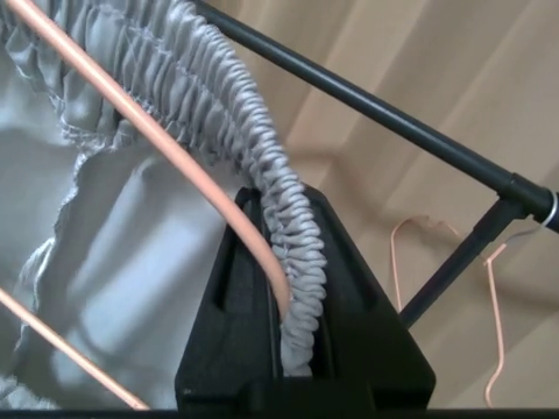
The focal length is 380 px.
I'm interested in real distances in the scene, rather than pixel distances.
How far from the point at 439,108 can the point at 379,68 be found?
10.0cm

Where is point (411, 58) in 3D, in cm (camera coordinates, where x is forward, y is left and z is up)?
(51.4, -17.5, 20.1)

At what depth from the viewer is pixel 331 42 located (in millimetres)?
543

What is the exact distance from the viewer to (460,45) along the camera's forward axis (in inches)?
19.20

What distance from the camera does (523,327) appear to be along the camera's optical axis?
2.045ft

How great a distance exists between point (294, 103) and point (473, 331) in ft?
1.598

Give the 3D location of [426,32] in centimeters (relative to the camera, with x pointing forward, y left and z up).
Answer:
(49.4, -18.7, 22.7)

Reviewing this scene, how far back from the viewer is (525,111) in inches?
19.34

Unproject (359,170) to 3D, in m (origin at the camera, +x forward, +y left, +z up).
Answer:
(0.636, -0.130, 0.065)

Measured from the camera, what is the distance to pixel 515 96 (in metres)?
0.488

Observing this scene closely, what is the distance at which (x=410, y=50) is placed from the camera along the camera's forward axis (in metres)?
0.510

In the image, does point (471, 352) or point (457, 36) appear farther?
point (471, 352)

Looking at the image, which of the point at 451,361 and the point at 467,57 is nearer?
the point at 467,57

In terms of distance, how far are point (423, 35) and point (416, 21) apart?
20 millimetres

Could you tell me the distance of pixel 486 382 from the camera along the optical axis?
0.689 metres

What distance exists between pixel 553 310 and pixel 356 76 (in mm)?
460

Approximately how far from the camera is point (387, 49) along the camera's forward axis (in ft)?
1.709

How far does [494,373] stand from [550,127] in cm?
43.0

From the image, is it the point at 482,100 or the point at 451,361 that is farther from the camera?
the point at 451,361

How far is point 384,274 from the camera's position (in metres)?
0.685

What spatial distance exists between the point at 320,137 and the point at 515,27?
28.4cm
